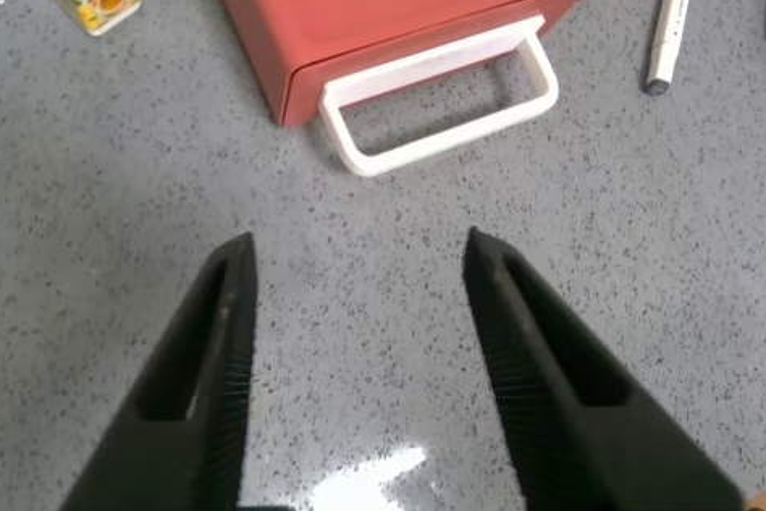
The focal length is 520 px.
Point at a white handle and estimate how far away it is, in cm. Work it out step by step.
Position in the image: (348, 89)
Edges: (427, 51), (458, 144)
Size in pixels = √((458 − 427)² + (144 − 51)²) = 98 px
Real size ≈ 5.6 cm
Distance = focal length × real size ÷ size in pixels = 520 × 5.6 ÷ 98 = 29.7 cm
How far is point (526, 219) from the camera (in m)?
0.356
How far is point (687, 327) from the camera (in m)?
0.363
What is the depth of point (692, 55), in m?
0.402
